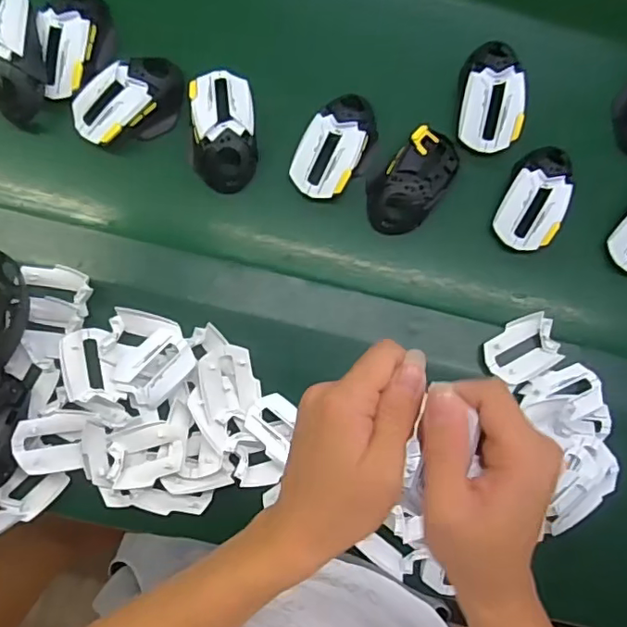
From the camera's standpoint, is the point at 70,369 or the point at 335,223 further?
the point at 335,223

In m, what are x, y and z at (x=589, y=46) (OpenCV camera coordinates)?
(0.304, -0.288, 0.679)

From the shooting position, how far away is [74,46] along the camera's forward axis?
590mm

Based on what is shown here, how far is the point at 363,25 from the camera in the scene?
0.84 metres

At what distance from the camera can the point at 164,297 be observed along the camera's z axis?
0.59m

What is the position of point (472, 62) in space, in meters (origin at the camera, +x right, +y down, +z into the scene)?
(0.166, -0.257, 0.638)

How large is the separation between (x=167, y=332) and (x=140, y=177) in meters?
0.17

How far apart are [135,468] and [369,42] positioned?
0.66 m

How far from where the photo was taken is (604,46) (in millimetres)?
670

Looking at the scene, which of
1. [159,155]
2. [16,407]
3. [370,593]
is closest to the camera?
[370,593]

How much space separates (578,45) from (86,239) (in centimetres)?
58.3

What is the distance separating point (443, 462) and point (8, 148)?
562 mm

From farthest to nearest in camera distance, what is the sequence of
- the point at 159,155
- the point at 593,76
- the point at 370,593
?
the point at 593,76, the point at 159,155, the point at 370,593

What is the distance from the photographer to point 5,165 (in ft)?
1.98

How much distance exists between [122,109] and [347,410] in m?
0.45

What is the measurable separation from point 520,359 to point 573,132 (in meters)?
0.27

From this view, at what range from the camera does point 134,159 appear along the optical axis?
1.998 ft

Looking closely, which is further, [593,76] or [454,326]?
[593,76]

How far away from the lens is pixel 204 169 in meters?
0.61

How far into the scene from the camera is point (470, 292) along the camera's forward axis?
626mm

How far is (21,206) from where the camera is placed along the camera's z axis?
59.5 cm

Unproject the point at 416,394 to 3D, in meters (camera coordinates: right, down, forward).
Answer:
(0.053, 0.043, 0.287)

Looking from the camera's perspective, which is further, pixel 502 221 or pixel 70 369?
pixel 502 221
